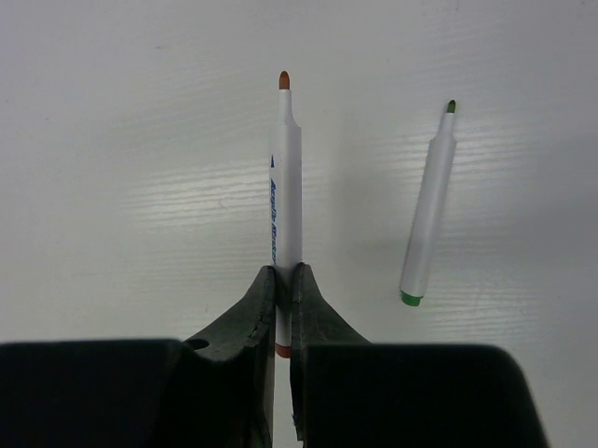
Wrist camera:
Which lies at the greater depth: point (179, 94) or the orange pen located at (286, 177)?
point (179, 94)

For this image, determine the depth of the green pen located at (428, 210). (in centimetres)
20.1

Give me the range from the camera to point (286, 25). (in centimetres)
20.9

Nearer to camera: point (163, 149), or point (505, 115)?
point (505, 115)

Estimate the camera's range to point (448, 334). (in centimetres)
20.6

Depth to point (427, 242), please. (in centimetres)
20.1

